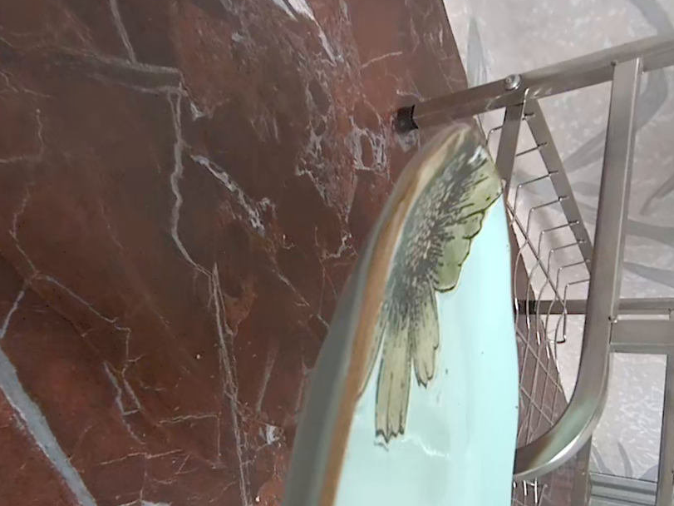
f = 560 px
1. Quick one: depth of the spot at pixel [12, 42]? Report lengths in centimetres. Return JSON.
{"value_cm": 20.2}
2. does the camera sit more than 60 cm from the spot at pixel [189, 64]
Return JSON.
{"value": false}
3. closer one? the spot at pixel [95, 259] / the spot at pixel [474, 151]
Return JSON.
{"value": "spot at pixel [474, 151]"}
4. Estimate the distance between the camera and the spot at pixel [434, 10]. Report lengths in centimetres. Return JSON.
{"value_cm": 47.8}
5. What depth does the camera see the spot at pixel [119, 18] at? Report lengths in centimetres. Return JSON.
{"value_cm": 23.6}
